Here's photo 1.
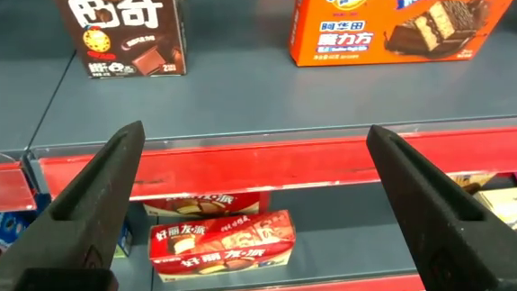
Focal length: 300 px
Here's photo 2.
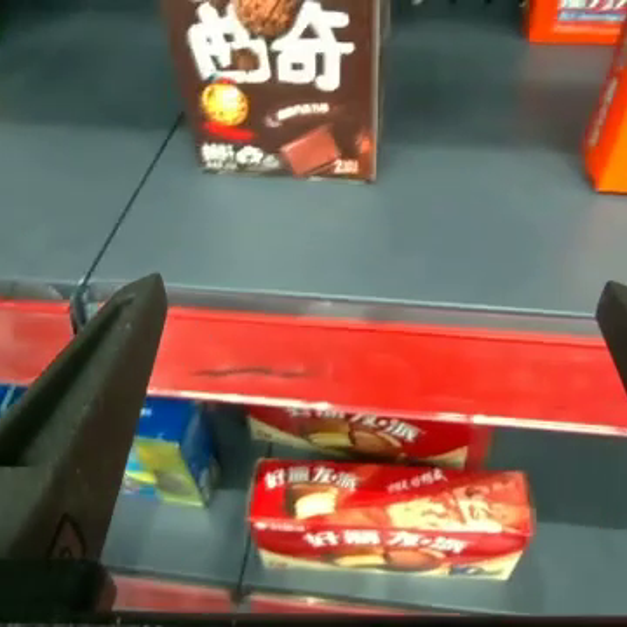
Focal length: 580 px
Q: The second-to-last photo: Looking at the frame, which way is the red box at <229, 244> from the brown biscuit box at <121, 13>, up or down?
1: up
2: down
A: 2
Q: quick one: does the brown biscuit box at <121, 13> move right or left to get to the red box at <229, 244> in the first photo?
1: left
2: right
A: 2
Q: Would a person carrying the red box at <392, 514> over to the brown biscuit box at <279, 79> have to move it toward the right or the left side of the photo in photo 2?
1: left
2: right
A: 1
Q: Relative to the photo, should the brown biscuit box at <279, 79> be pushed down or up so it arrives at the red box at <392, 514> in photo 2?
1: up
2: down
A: 2
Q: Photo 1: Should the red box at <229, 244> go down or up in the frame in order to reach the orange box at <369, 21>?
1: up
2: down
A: 1
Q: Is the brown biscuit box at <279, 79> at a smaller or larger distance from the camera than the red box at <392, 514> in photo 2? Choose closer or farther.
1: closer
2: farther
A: 1
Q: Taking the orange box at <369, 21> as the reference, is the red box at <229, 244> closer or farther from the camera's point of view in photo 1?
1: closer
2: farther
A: 2
